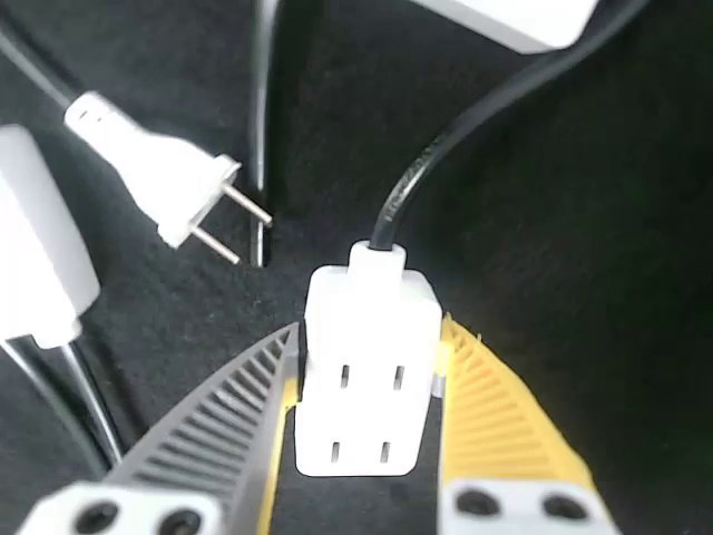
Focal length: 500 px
Judging by eye, the point at (554, 498) is 3 in from the camera.
Judging by eye, the white two-prong plug near (167, 184) is 5 in from the camera.
Judging by eye, the white socket block near (367, 379) is 5 in from the camera.
Judging by eye, the point at (369, 457) is 5 in from the camera.
Judging by eye, the point at (513, 475) is 3 in from the camera.
